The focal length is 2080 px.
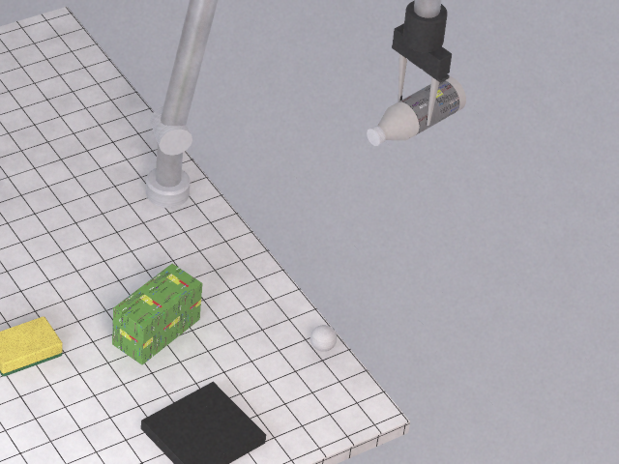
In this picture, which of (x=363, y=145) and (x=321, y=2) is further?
(x=321, y=2)

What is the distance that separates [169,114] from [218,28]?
1.888m

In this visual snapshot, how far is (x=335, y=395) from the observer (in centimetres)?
305.4

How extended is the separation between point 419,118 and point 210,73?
1.650 m

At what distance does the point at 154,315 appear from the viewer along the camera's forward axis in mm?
3027

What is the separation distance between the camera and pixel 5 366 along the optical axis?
3.008m

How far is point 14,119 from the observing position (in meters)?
3.429

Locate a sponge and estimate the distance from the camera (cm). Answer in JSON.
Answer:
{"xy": [28, 346], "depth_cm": 303.1}

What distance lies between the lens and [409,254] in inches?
179.00

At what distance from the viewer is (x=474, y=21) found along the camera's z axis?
5.167 m

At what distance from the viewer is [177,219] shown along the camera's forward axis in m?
3.292

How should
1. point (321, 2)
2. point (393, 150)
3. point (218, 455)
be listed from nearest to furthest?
1. point (218, 455)
2. point (393, 150)
3. point (321, 2)

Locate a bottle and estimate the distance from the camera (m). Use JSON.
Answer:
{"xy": [417, 111], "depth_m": 3.343}

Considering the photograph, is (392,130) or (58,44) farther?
(58,44)

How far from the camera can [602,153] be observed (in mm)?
4849

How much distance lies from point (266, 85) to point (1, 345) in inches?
78.27

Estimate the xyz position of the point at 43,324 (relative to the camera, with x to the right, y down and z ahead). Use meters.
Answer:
(-0.393, 0.136, 3.066)

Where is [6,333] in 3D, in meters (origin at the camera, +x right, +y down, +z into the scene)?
(-0.445, 0.148, 3.047)

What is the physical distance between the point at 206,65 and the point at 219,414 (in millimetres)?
2081
